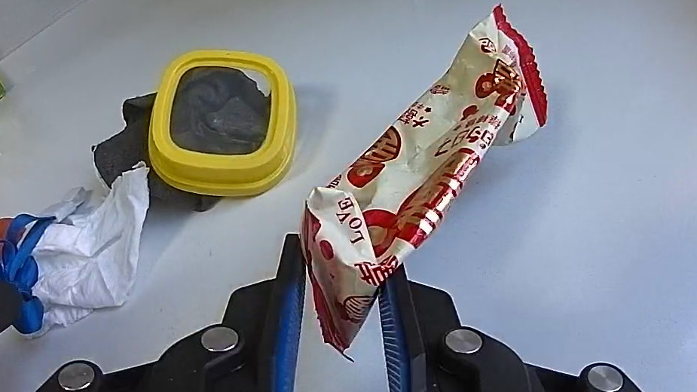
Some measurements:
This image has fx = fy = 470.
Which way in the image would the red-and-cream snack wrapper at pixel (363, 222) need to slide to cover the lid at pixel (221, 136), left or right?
left
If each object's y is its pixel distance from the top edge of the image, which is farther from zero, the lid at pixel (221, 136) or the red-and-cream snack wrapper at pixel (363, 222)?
the red-and-cream snack wrapper
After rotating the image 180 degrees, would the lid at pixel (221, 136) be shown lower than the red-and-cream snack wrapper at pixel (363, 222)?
yes
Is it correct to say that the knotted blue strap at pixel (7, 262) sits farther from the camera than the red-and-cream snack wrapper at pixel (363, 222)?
yes
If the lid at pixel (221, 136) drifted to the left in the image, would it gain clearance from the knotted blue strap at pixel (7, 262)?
no
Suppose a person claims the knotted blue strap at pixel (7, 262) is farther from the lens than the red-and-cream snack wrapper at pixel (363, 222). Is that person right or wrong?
right
